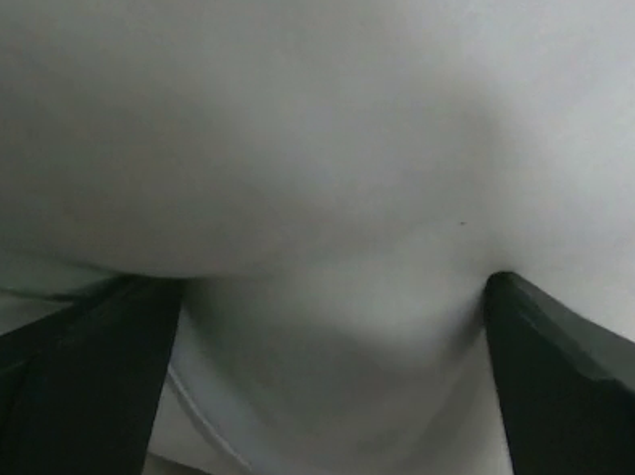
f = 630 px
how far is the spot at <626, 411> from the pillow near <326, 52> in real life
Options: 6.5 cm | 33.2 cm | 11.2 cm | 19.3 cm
6.5 cm
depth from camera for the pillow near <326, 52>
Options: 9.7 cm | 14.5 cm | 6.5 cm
9.7 cm
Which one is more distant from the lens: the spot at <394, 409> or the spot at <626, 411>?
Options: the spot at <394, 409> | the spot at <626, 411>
the spot at <394, 409>
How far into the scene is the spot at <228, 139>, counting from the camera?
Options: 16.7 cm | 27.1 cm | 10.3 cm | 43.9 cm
10.3 cm
